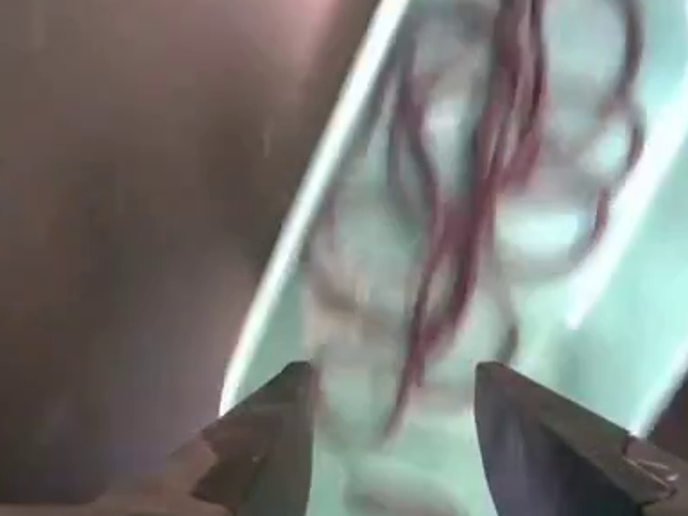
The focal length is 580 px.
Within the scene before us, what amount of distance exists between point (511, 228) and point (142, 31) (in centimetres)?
10.6

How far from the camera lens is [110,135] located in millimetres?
139

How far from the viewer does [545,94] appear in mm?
151

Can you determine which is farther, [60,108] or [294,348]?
[294,348]

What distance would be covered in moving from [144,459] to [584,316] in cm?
13.7

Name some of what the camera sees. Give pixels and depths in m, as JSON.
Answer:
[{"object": "teal basket", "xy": [662, 300], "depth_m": 0.163}]

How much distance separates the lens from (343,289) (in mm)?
160

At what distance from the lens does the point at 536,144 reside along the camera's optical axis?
0.155 meters

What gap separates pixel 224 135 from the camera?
5.64 inches

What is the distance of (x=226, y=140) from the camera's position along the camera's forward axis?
0.471 ft

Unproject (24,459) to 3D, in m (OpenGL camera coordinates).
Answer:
(-0.090, -0.057, -0.160)

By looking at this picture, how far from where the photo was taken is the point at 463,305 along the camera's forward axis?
167mm

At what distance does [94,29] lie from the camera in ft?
0.435

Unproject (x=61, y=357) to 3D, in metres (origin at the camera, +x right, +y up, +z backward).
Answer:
(-0.075, -0.027, -0.153)

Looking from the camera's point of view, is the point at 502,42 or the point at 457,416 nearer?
the point at 502,42

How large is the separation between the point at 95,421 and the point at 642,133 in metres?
0.171

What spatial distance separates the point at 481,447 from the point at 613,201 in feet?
0.318

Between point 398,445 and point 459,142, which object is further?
point 398,445
